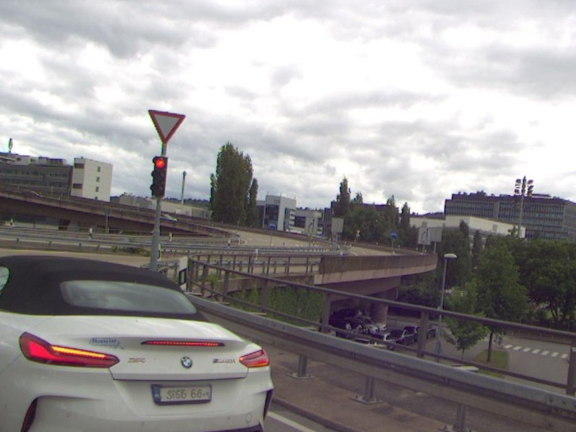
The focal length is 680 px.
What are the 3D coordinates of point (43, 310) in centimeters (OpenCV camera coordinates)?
(-154, 59, 457)

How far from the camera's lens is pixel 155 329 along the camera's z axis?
14.9ft

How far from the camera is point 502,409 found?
18.0 ft

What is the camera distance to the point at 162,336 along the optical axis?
4.39m

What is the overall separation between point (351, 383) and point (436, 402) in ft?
3.99

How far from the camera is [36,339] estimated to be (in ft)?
13.7

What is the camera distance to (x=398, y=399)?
7578mm

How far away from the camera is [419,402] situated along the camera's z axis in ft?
24.6

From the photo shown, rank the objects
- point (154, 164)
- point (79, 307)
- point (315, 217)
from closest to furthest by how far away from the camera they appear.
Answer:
1. point (79, 307)
2. point (154, 164)
3. point (315, 217)

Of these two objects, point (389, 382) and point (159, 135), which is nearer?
point (389, 382)

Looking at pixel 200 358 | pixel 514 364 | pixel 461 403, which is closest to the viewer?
pixel 200 358

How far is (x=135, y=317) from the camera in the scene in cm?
470

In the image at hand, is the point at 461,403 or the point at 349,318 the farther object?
the point at 349,318

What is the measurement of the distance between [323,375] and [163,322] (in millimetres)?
4362

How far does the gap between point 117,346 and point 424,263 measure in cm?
5869

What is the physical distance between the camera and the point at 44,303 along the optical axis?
4622mm

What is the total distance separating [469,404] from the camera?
18.9 feet

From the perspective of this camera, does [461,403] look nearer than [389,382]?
Yes

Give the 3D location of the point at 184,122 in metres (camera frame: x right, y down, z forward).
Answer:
(-2.33, -2.07, 16.51)

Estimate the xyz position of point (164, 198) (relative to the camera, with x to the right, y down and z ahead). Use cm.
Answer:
(-275, -36, 1623)

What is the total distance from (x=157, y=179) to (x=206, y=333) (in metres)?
11.8

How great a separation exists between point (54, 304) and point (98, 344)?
71 cm

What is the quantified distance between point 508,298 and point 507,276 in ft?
6.17
